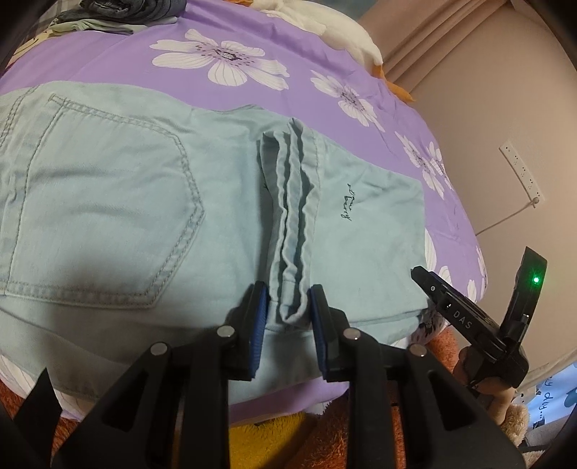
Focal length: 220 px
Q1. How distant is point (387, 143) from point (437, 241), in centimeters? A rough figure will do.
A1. around 23 centimeters

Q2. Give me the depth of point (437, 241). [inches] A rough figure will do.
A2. around 12 inches

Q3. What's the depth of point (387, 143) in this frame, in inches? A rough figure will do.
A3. around 16 inches

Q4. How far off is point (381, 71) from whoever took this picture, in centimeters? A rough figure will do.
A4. around 65 centimeters

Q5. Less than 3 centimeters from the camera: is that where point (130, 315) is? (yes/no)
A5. no

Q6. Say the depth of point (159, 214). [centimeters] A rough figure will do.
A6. around 9 centimeters

